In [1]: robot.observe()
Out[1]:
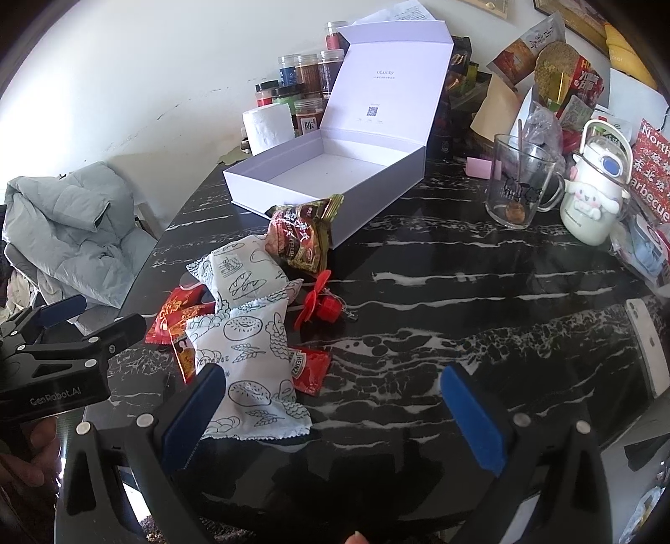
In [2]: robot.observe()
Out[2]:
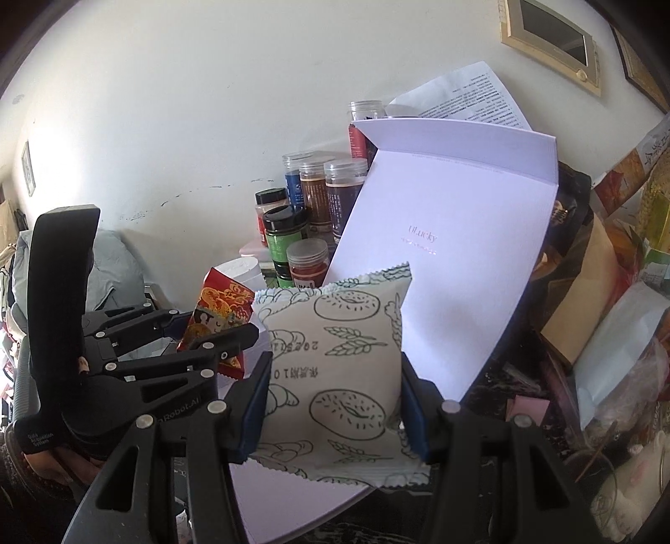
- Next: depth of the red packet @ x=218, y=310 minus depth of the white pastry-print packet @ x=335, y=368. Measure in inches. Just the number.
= 3.0
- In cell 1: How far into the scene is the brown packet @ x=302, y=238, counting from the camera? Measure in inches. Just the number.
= 9.5
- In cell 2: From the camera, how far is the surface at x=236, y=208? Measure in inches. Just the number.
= 21.0
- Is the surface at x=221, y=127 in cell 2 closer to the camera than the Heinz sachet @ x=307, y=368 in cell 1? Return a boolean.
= False
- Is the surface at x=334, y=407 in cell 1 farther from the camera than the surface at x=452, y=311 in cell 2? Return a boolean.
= False
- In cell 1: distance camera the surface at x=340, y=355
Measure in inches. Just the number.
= 7.9
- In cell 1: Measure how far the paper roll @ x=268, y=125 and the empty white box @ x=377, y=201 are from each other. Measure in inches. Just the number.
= 10.3
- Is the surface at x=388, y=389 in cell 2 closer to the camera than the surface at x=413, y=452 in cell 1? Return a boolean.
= True
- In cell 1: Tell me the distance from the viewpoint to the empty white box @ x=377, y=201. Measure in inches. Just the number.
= 11.9
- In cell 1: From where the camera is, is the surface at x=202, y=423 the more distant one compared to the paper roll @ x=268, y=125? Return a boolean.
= False
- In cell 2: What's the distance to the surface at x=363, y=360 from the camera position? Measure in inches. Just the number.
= 3.8
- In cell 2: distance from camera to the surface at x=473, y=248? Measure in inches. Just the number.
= 7.9
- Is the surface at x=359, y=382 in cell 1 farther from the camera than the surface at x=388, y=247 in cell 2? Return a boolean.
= False
